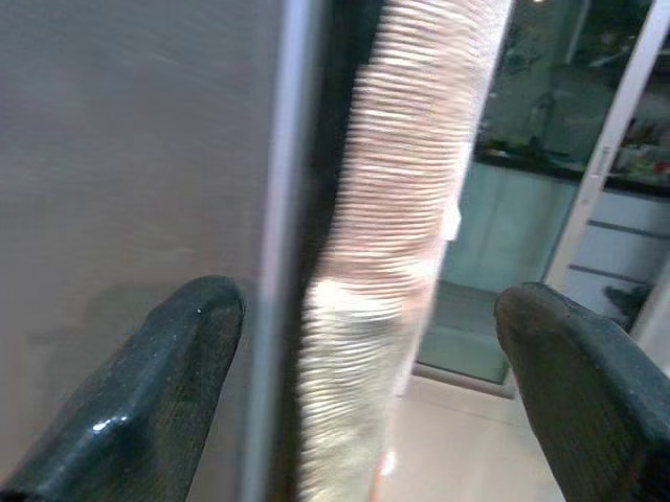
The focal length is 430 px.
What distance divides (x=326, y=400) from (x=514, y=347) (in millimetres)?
55

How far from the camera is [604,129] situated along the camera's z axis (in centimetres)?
102.2

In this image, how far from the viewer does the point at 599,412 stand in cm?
6.5

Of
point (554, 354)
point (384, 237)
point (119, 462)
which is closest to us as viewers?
point (119, 462)

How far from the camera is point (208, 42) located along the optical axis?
0.320ft

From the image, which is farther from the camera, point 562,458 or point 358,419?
point 358,419

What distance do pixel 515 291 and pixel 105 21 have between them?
109mm

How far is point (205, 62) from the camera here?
0.10 metres

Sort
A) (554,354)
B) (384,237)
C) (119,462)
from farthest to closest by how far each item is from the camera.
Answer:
(384,237)
(554,354)
(119,462)

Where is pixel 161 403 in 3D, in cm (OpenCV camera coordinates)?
(-2.5, 2.2, 6.2)

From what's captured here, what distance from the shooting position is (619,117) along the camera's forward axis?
1.01m

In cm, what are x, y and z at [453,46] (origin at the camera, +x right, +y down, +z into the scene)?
(2.7, -4.8, 9.8)

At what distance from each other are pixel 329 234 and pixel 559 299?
52 millimetres

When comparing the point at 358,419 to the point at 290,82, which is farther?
the point at 358,419

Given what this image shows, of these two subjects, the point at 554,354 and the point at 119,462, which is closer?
the point at 119,462

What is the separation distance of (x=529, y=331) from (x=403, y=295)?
3.5 centimetres

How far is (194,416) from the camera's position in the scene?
2.98 inches

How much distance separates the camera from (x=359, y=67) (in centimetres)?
8.8

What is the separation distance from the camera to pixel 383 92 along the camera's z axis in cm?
9.2

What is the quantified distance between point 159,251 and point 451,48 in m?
0.09

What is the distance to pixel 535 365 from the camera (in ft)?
0.28

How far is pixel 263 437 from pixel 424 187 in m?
0.09

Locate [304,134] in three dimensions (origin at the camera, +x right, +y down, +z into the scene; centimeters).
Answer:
(-0.7, -2.7, 9.5)
